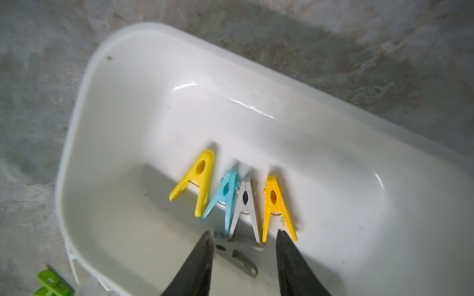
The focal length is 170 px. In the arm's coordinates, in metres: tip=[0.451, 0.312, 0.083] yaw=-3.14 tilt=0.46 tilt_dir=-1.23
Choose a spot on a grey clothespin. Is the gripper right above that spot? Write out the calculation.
Grey clothespin: at (246, 207)
Going straight down, the gripper lands at: (252, 203)
Gap right in the picture: about -0.006 m
Gap up in the picture: about -0.005 m
Picture right, in the arm's axes = (cos(yaw), sin(yaw)) = (cos(-3.14), sin(-3.14)) = (-1.000, -0.002)
Picture up, in the arm's axes = (-sin(yaw), cos(yaw)) = (0.002, -1.000)
Move = gap right * picture right + gap up * picture up = -0.006 * (-1.000, -0.002) + (-0.005) * (0.002, -1.000) = (0.006, 0.005) m
Goal = tip + move = (0.451, 0.312) + (0.006, 0.005) = (0.457, 0.317) m
Distance to move = sqrt(0.006^2 + 0.005^2) = 0.008 m
Lined up (within 0.02 m)? 0.008 < 0.02, so yes
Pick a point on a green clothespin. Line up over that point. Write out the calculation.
Green clothespin: at (55, 288)
Going straight down, the gripper lands at: (252, 203)
Gap right in the picture: about -0.241 m
Gap up in the picture: about -0.118 m
Picture right, in the arm's axes = (cos(yaw), sin(yaw)) = (cos(-3.14), sin(-3.14)) = (-1.000, -0.002)
Picture up, in the arm's axes = (-sin(yaw), cos(yaw)) = (0.002, -1.000)
Move = gap right * picture right + gap up * picture up = -0.241 * (-1.000, -0.002) + (-0.118) * (0.002, -1.000) = (0.241, 0.118) m
Goal = tip + move = (0.451, 0.312) + (0.241, 0.118) = (0.692, 0.430) m
Distance to move = sqrt(0.241^2 + 0.118^2) = 0.268 m
Lined up already (within 0.02 m)? 0.268 >= 0.02, so no
